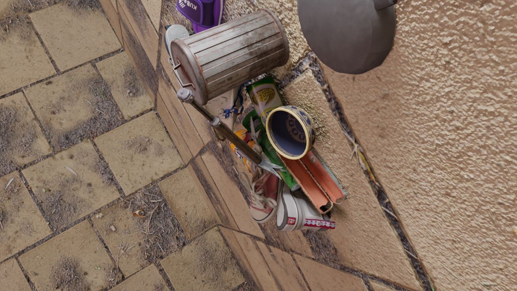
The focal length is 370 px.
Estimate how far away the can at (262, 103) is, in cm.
83.5
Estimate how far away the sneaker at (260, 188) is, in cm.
101.3
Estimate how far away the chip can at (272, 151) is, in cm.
90.3
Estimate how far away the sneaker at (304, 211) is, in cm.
93.0
